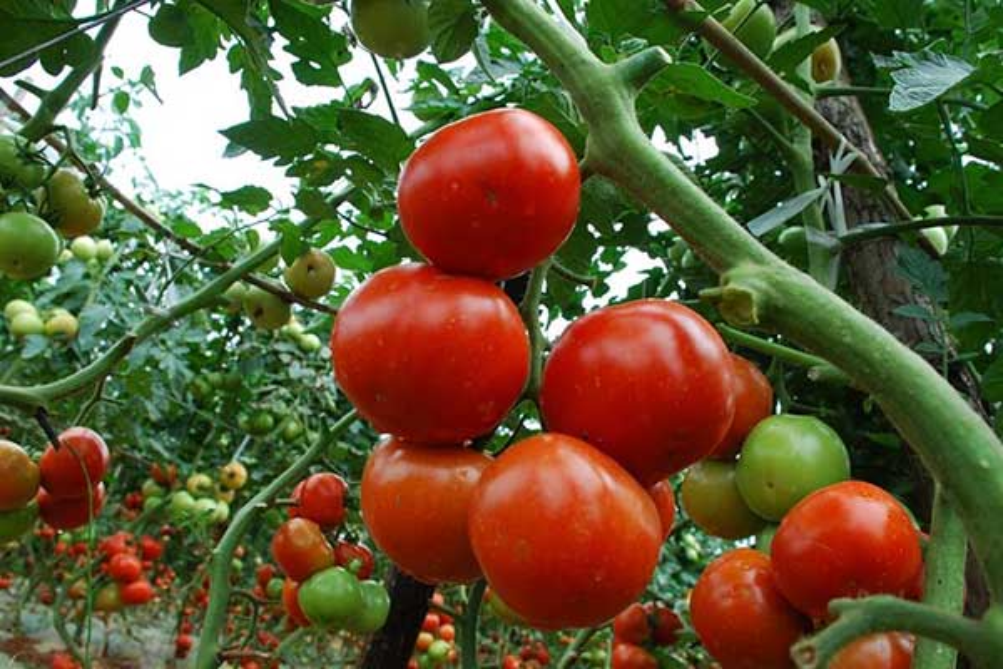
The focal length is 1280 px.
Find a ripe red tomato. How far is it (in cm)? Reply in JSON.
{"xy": [430, 353], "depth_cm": 47.6}
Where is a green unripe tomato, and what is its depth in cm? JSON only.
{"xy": [789, 464], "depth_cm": 64.0}
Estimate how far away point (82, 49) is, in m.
0.71
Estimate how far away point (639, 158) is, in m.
0.45
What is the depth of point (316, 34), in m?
0.70
